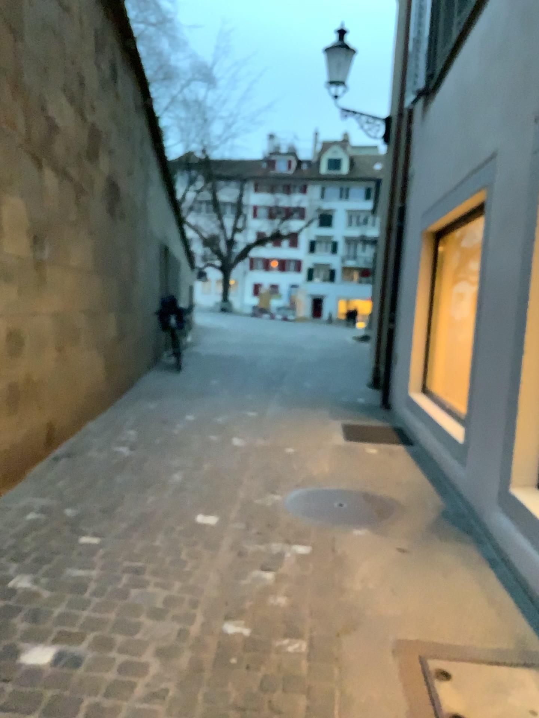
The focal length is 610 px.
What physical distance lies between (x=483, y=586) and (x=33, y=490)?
2.44 metres

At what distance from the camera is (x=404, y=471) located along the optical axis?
14.7 ft

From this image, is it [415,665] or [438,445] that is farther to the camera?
[438,445]

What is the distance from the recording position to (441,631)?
2328 mm

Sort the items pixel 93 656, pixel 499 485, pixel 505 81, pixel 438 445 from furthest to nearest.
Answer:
pixel 438 445, pixel 505 81, pixel 499 485, pixel 93 656

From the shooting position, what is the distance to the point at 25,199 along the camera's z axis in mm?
3561

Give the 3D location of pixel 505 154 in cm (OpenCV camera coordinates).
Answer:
(133, -111, 343)

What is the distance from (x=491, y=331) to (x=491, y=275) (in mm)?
332

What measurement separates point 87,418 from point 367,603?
313 centimetres

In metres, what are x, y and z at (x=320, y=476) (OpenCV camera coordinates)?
(0.36, 0.88, 4.25)

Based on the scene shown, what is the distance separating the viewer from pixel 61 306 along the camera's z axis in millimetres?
4379

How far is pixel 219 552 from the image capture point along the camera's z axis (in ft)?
9.66

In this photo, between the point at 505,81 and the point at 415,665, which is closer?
the point at 415,665

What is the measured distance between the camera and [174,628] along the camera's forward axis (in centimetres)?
227

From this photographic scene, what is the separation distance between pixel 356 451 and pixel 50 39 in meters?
3.78

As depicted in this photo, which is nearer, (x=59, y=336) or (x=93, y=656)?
(x=93, y=656)

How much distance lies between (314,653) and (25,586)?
1.18m

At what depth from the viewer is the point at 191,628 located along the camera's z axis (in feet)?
7.49

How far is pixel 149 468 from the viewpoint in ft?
13.5

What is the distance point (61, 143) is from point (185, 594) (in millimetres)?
3381

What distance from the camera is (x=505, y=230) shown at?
3.45m

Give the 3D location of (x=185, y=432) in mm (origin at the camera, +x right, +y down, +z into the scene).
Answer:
(-681, 663, 4992)

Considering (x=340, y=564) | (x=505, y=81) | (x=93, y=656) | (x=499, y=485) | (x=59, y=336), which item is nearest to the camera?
(x=93, y=656)
